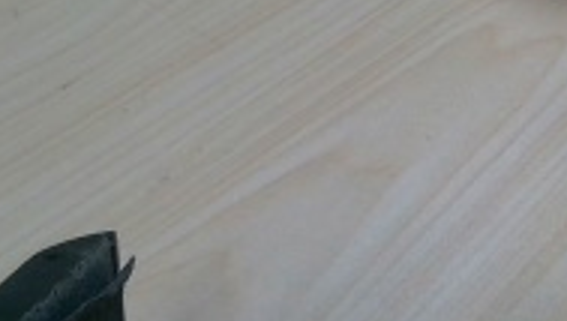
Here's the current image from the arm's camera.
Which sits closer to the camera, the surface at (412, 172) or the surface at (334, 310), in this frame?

It looks like the surface at (334, 310) is nearer.

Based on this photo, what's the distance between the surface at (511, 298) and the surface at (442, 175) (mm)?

~43 millimetres

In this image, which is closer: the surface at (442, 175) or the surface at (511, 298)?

The surface at (511, 298) is closer to the camera.

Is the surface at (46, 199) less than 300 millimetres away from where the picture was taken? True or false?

True.

